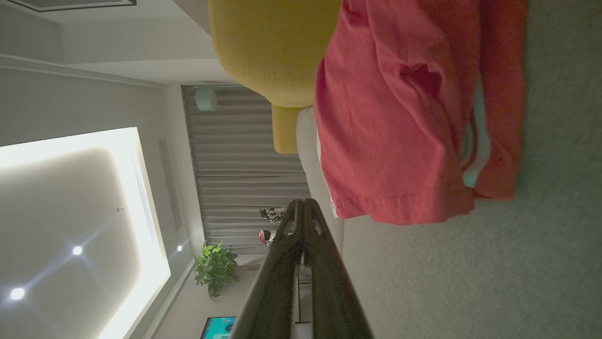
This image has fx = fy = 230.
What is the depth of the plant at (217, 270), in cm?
359.2
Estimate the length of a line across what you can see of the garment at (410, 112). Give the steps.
Real size ≈ 14.2 cm
Edge pixels: (316, 112), (522, 112)
Apparent size = 522 − 316 = 206 px
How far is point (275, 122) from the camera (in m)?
2.948
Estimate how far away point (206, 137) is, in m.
3.852
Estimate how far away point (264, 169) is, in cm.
406.1
